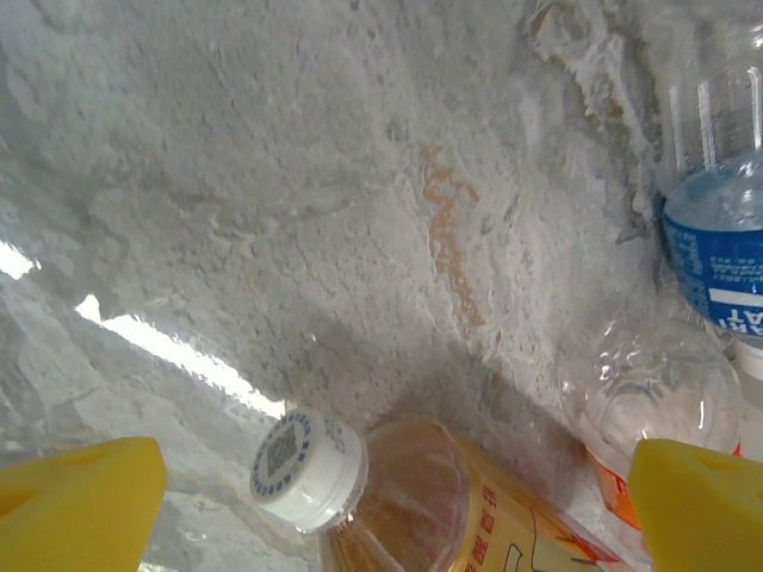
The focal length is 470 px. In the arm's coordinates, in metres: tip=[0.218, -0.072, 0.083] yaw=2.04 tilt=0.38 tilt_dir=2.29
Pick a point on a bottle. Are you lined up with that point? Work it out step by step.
Bottle: at (661, 381)
Where the gripper would land: (314, 322)
Error right in the picture ≈ 0.116 m
Error up in the picture ≈ -0.026 m
Picture right, in the arm's axes = (cos(yaw), sin(yaw)) = (cos(2.04), sin(2.04)) = (-0.452, 0.892)
Picture up, in the arm's axes = (-sin(yaw), cos(yaw)) = (-0.892, -0.452)
Move = error right × picture right + error up × picture up = 0.116 × (-0.452, 0.892) + (-0.026) × (-0.892, -0.452) = (-0.029, 0.115) m
Goal = tip + move = (0.218, -0.072) + (-0.029, 0.115) = (0.189, 0.043) m
Distance to move = √((-0.029)² + 0.115²) = 0.119 m
Lined up (within 0.02 m)? 0.119 ≥ 0.02, so no
